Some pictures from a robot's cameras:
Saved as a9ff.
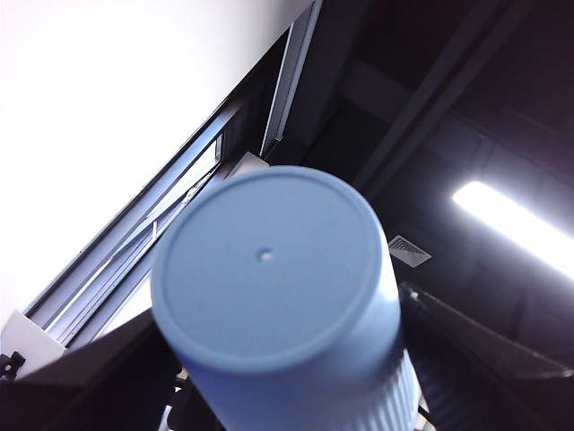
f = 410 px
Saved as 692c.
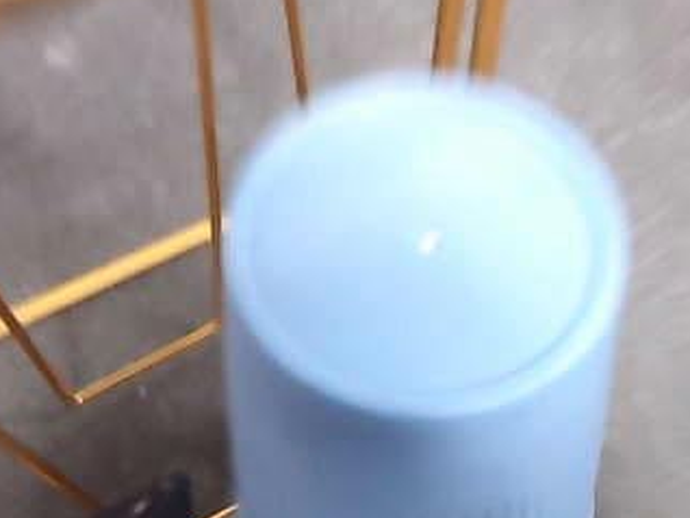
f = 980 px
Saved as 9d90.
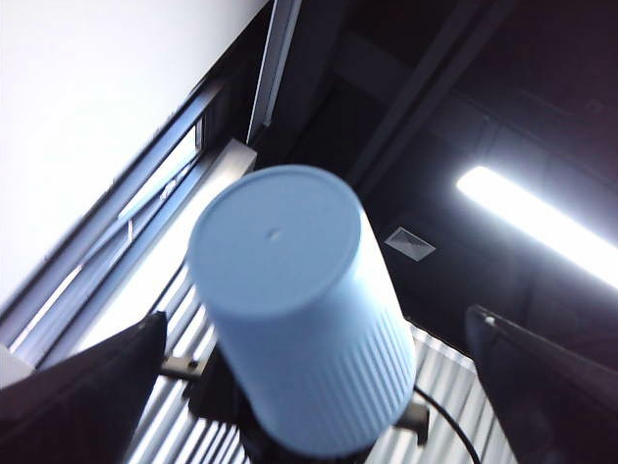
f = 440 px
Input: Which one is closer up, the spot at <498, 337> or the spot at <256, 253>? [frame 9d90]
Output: The spot at <498, 337>
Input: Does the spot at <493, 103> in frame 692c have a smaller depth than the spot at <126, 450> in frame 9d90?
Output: No
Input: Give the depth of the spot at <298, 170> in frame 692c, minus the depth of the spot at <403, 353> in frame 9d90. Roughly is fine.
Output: -1 inch
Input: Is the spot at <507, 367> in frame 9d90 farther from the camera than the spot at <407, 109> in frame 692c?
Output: No
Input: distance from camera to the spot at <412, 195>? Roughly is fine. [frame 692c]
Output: 6 inches
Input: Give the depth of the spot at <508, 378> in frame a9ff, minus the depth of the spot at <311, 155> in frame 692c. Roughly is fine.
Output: -3 inches
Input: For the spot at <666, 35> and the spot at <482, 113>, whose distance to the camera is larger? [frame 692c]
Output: The spot at <666, 35>
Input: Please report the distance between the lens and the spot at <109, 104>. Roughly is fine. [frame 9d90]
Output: 54 inches
